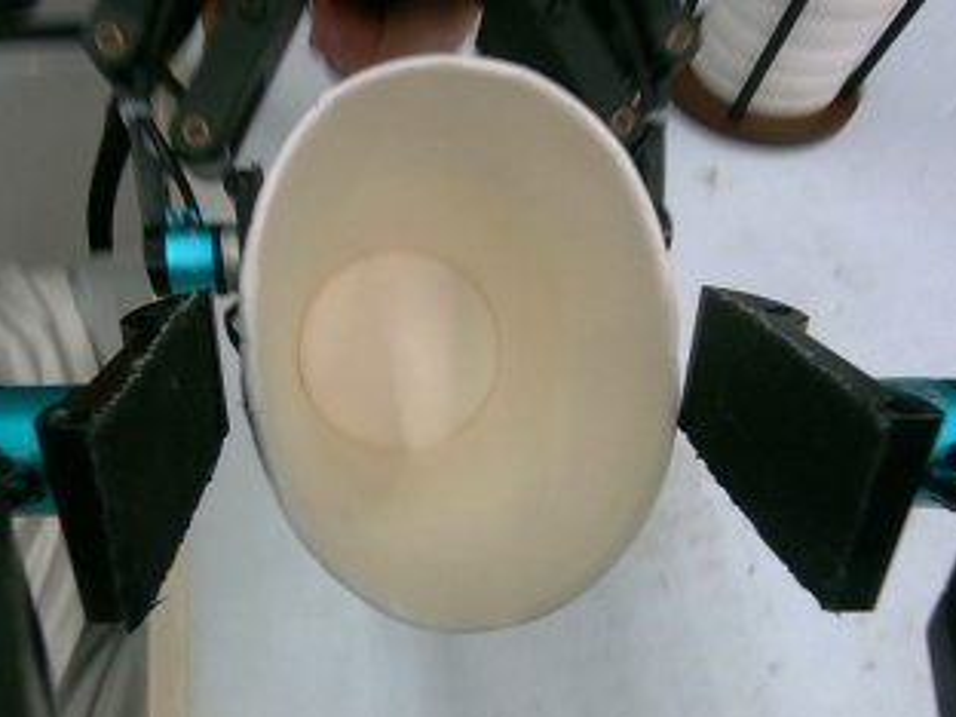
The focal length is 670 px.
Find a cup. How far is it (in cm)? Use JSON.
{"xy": [458, 353], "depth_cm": 15.0}
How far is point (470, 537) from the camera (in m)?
0.120
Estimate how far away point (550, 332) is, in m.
0.134
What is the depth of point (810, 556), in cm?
8.1
